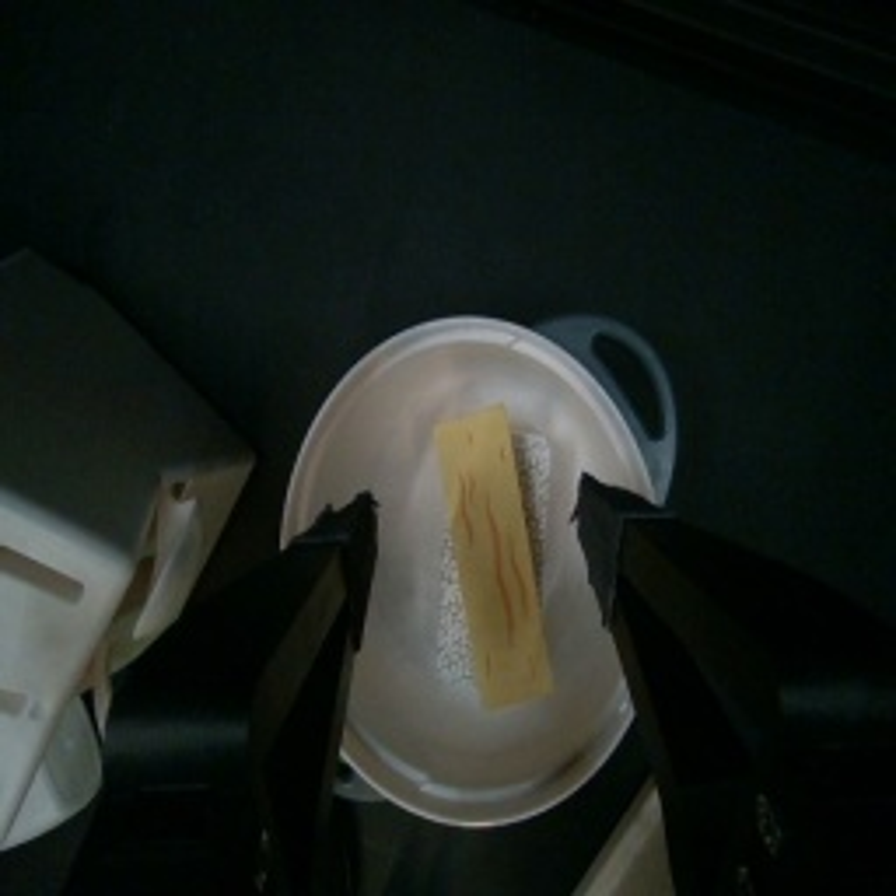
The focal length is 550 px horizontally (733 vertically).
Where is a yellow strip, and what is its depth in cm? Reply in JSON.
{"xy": [498, 554], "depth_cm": 19.6}
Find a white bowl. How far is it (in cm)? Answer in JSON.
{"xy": [393, 421], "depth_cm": 20.8}
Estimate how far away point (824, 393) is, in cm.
20.4
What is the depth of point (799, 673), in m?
0.071
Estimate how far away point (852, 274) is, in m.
0.202
